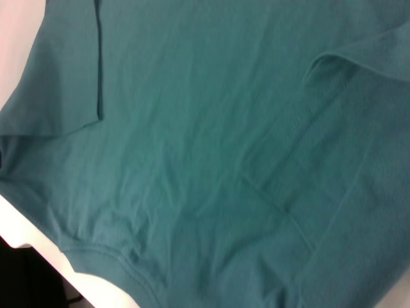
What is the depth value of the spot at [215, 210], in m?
0.306 m

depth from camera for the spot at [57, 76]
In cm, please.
49.0 cm

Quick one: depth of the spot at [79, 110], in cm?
45.2 cm

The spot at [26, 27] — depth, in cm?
54.9 cm

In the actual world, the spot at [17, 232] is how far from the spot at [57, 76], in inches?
8.2 in

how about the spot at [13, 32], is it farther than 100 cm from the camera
no

